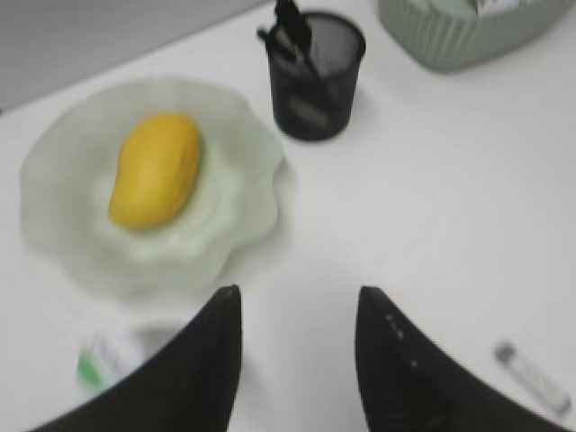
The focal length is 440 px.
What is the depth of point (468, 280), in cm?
36.7
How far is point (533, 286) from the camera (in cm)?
36.4
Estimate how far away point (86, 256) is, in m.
0.347
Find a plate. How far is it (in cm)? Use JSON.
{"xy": [53, 179], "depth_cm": 37.0}
